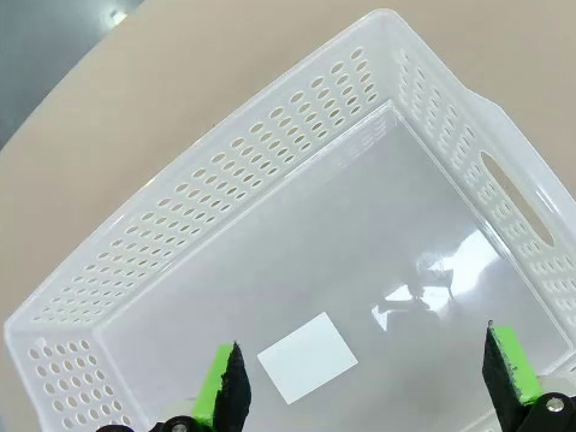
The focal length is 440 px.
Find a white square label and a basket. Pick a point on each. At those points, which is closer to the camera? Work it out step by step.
White square label: pixel (308, 355), depth ≈ 24.2 cm
Basket: pixel (512, 146), depth ≈ 16.9 cm
Comparison: 16.9 < 24.2
Answer: basket
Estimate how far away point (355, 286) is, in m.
0.244
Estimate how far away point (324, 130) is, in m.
0.244
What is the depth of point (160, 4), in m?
0.295
